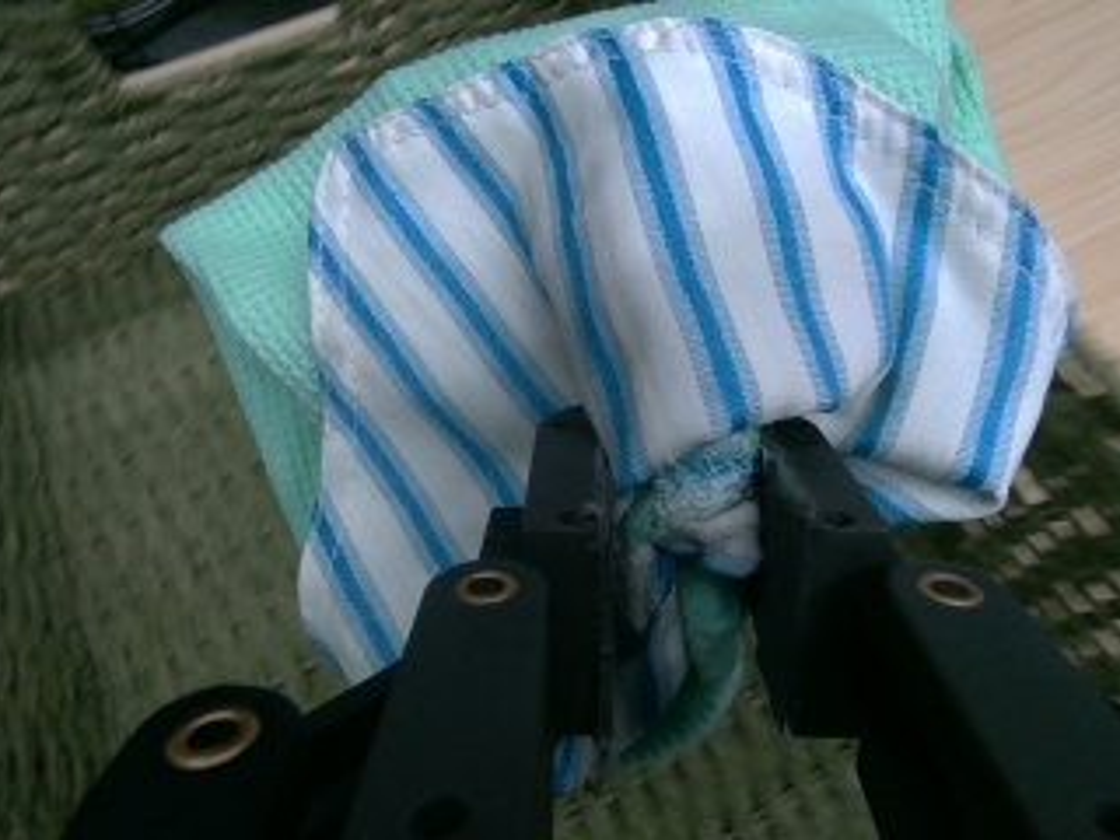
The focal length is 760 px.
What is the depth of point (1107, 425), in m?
0.15
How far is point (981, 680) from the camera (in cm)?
5.8
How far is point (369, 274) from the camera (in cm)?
10.5
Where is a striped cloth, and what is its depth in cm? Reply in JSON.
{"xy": [652, 232], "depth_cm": 8.9}
